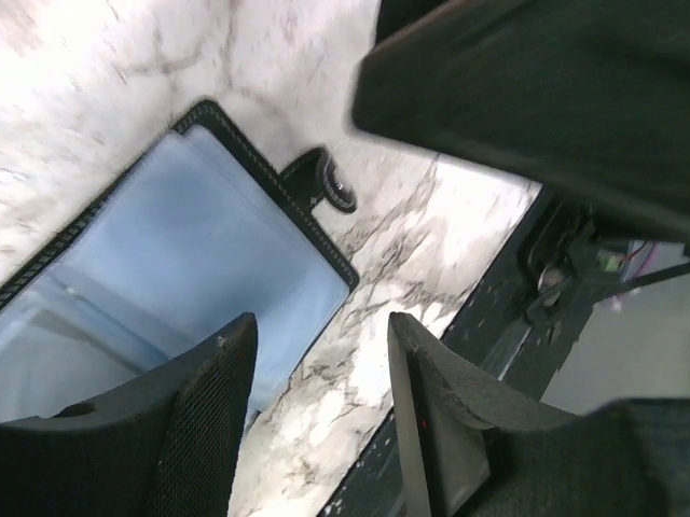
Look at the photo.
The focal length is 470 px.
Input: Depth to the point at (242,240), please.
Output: ~7 in
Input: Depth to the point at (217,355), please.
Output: ~4 in
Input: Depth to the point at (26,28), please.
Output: ~5 in
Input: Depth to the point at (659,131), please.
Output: ~3 in
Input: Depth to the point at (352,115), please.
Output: ~3 in
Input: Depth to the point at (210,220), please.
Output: ~7 in
